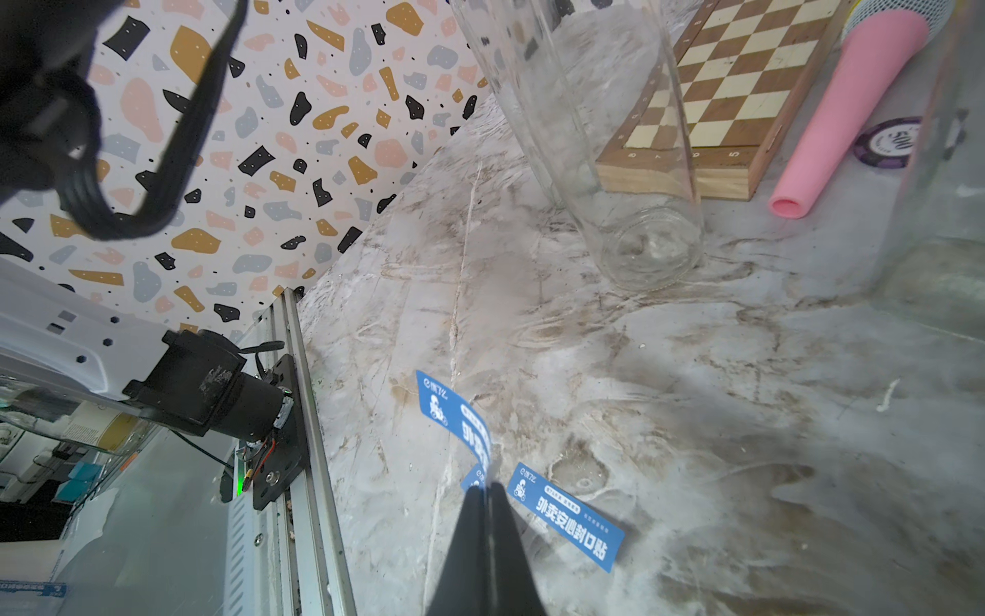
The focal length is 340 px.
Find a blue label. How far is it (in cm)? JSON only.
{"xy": [567, 525], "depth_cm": 20.0}
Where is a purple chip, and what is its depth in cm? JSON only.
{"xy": [887, 141], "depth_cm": 21.5}
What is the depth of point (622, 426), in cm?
21.4
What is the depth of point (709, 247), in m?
0.24
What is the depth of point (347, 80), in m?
0.59
